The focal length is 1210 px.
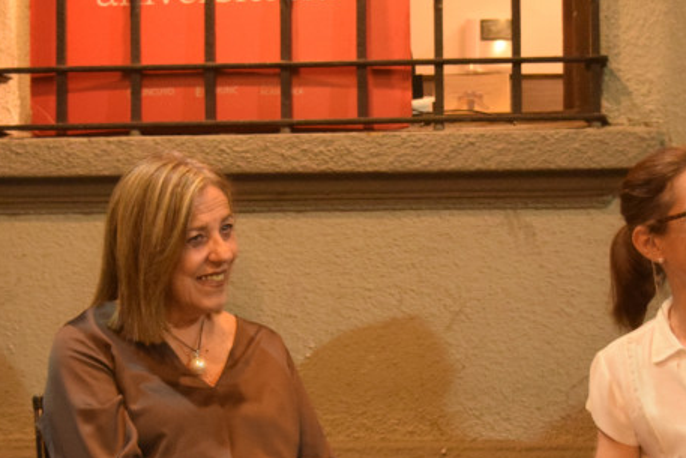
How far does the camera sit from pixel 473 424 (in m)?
3.42

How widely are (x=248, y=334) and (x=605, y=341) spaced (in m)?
1.04

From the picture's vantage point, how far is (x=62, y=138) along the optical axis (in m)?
3.46

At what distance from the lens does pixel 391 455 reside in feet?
11.1

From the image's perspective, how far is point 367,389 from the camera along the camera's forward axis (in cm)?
344

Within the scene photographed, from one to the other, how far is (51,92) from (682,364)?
200cm

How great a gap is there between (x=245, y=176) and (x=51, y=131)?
62 cm

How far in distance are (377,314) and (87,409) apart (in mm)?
994

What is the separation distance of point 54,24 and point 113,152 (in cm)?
54

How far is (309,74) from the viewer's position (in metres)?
3.62

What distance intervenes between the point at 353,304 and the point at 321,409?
314mm

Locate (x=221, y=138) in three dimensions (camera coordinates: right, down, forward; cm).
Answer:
(-35, -26, 344)

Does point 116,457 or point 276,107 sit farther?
point 276,107

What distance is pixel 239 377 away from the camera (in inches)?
117

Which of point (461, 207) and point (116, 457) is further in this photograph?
point (461, 207)

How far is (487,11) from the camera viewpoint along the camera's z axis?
5232 mm

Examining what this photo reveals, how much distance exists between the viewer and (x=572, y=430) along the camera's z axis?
11.2 ft

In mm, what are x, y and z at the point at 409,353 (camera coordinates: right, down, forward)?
(188, 356, 3440)

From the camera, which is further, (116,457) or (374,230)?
(374,230)

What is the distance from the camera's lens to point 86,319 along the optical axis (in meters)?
2.96

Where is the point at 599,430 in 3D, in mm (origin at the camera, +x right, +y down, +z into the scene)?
(640, 502, 3013)
